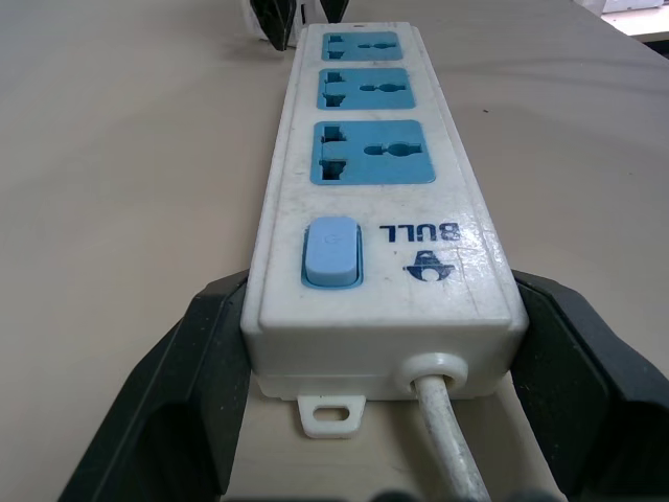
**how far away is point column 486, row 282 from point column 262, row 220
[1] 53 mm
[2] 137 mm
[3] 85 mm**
1

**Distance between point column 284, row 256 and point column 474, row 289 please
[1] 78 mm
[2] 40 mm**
2

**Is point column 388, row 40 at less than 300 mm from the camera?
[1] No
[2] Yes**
2

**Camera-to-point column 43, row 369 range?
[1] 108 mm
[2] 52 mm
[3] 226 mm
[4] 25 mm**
1

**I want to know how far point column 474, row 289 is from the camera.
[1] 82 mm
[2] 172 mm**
1

